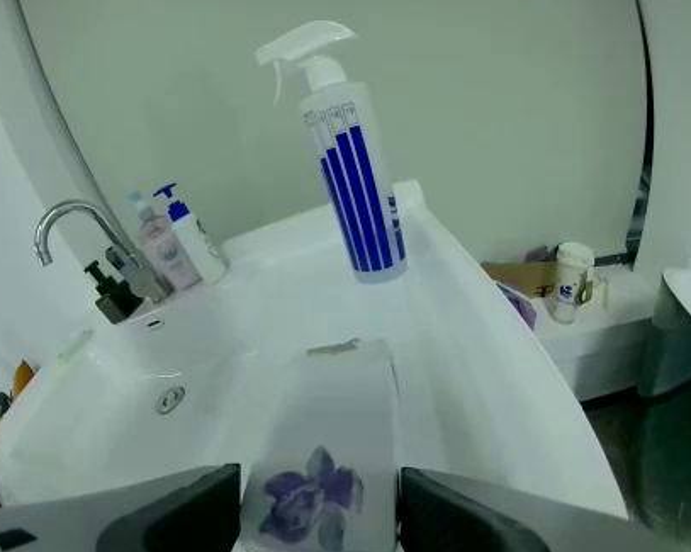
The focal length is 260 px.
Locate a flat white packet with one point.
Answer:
(320,483)

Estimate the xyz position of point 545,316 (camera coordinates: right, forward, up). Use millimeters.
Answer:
(528, 587, -79)

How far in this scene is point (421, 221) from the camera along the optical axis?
33.5cm

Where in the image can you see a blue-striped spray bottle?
[353,160]

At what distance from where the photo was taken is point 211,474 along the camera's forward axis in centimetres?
6.1

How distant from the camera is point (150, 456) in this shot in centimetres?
27.9

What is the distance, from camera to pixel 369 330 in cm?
20.8

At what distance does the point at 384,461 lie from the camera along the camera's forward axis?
75mm

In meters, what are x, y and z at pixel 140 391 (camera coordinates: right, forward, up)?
(-0.456, 0.421, -0.232)

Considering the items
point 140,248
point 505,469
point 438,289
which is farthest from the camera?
point 140,248

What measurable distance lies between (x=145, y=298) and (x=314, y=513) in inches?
24.66

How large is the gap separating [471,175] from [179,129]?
2.236ft

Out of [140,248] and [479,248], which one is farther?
[479,248]

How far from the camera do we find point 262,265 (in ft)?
1.403

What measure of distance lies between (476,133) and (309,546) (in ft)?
2.328

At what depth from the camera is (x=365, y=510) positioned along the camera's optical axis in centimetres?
6.2

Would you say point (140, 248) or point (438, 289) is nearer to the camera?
point (438, 289)

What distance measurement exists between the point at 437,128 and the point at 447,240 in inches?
16.13

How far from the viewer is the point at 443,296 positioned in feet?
0.664
